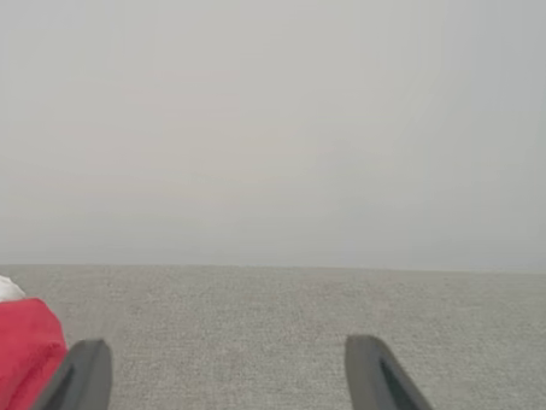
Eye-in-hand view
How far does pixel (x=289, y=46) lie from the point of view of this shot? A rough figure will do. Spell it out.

fifty centimetres

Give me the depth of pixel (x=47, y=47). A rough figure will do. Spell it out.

forty-eight centimetres

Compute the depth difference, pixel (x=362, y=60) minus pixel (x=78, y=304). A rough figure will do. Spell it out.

fifteen centimetres

